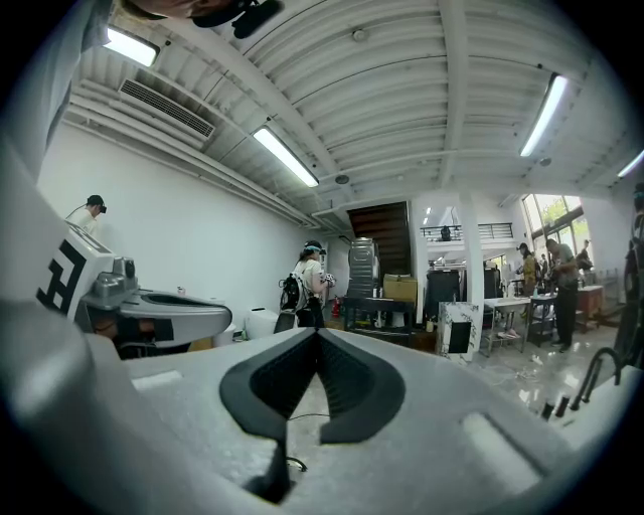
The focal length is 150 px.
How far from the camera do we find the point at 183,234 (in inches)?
64.68

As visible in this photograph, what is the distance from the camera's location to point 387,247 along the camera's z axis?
369.8 centimetres

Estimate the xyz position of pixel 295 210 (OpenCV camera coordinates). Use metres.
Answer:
(-0.485, -0.916, 3.063)

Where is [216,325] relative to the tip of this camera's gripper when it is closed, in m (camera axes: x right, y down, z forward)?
(-0.088, 0.013, 0.012)

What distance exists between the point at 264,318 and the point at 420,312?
2581 millimetres

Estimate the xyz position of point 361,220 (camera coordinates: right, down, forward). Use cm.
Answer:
(101.5, -80.6, 346.9)

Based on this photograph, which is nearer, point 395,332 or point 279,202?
point 395,332

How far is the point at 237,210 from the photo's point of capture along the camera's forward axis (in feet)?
7.838

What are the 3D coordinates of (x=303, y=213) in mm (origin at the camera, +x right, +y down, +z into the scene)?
(-363, -973, 3514)

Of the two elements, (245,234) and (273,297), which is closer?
(245,234)

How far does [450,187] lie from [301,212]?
292.6 centimetres

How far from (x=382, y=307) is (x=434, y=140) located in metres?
2.370

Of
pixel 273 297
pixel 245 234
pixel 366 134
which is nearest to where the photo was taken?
pixel 366 134

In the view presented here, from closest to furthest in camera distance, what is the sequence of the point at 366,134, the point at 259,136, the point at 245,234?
1. the point at 259,136
2. the point at 366,134
3. the point at 245,234

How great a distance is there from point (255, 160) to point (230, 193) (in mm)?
689

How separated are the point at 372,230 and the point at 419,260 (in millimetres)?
1434

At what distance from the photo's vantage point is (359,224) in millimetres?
3640

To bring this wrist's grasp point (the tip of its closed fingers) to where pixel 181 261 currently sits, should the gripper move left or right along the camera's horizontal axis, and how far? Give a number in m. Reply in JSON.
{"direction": "left", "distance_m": 1.805}

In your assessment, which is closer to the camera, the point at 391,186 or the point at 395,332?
the point at 395,332

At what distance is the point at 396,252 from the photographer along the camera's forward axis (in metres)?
3.677

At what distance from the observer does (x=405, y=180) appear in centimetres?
236.5

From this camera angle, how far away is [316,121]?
1437mm

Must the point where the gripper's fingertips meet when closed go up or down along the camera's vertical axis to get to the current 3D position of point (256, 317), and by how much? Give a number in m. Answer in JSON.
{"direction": "down", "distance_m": 0.961}

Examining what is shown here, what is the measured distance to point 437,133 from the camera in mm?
1296

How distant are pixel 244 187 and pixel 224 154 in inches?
24.14

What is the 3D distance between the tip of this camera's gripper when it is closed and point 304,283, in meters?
1.388

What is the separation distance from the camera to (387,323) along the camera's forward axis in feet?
8.239
